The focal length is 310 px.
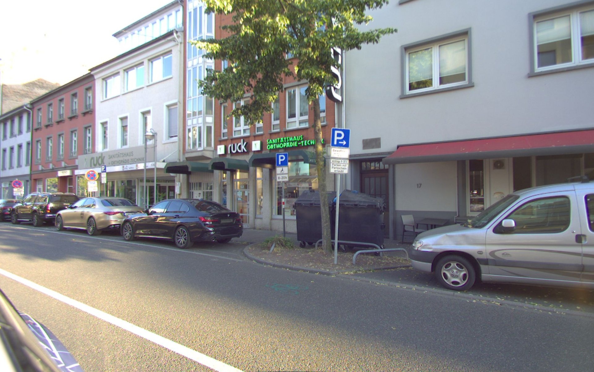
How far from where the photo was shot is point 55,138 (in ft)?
82.7

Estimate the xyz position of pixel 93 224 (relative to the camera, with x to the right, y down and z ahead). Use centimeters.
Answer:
(-770, 150, 1193)

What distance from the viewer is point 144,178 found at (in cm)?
1789

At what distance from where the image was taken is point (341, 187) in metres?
11.1

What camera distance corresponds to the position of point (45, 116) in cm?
2666

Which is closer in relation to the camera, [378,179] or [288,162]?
[288,162]

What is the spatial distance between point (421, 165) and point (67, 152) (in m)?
25.9

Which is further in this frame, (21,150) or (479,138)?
(21,150)

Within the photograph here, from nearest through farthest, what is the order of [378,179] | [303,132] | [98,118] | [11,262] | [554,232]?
[554,232] → [11,262] → [378,179] → [303,132] → [98,118]

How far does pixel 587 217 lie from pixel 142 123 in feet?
65.1

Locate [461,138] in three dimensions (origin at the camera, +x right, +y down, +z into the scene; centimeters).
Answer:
(497, -133, 909)

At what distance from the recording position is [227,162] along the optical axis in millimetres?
12421

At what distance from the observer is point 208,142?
1711 centimetres

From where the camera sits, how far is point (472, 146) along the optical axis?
792cm

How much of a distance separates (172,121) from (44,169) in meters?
17.4

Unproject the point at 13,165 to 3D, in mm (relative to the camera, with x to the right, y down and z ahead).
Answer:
(-28513, -1923, 31505)

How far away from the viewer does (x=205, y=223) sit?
847 cm

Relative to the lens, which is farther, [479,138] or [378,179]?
[378,179]

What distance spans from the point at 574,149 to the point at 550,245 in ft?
10.3

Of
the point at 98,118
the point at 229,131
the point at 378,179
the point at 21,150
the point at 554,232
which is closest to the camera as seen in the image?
the point at 554,232

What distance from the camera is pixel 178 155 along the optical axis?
1614cm

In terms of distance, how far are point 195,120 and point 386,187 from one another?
31.7ft

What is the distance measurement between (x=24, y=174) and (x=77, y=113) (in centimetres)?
1153
